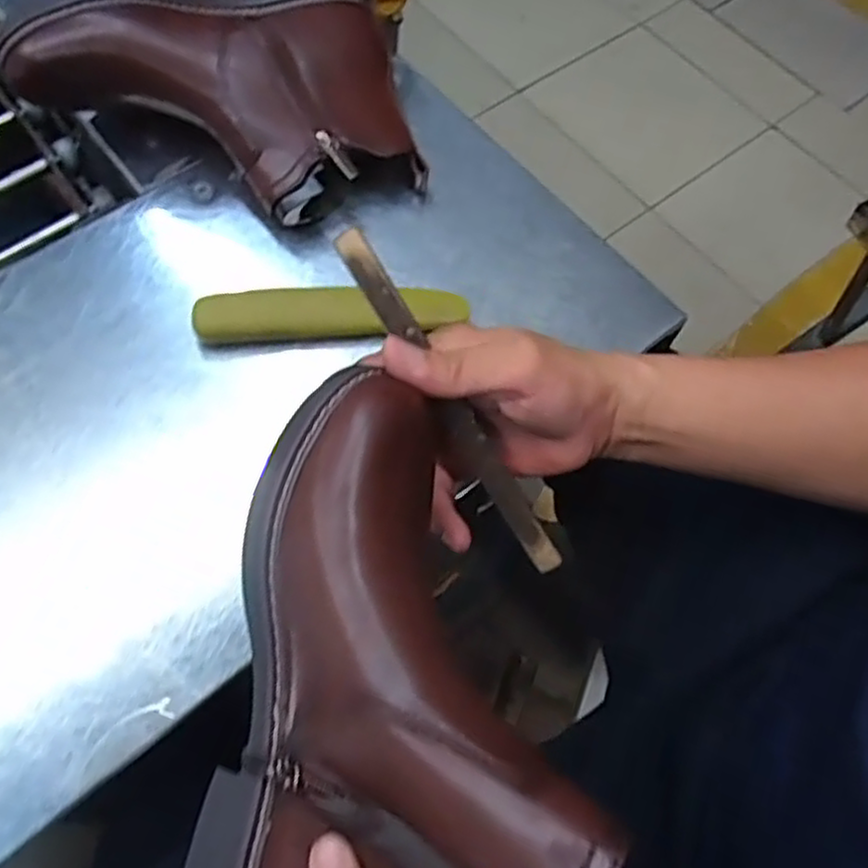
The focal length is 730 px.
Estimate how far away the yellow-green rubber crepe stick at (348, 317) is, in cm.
46.1
